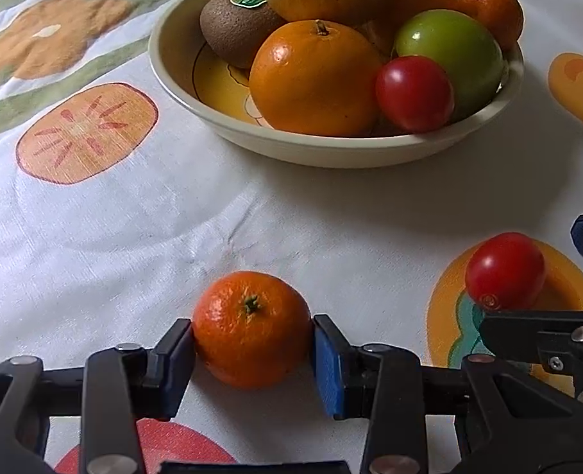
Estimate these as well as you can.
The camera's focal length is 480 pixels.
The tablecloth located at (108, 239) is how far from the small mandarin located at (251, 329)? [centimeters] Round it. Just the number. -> 10
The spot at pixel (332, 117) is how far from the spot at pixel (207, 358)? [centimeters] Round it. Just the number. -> 11
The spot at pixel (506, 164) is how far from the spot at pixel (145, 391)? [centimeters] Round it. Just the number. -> 20
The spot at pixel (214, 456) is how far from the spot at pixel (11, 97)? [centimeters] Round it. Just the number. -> 61
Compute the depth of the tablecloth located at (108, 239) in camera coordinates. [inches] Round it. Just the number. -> 8
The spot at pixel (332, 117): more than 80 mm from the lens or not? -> Yes.
